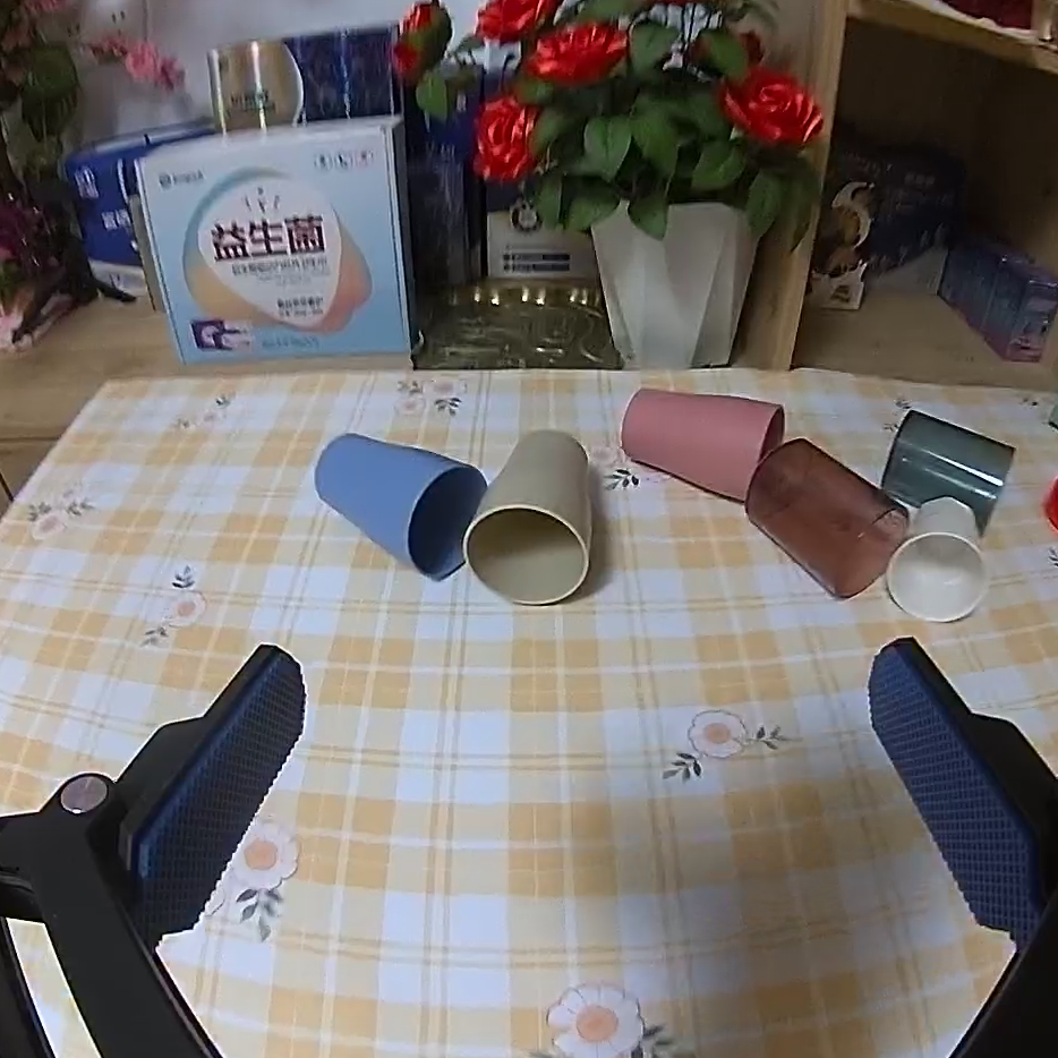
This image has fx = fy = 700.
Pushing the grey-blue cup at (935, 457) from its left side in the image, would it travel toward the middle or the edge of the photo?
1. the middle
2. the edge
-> 2.
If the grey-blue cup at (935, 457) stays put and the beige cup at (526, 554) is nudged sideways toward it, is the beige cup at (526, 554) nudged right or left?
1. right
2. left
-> 1.
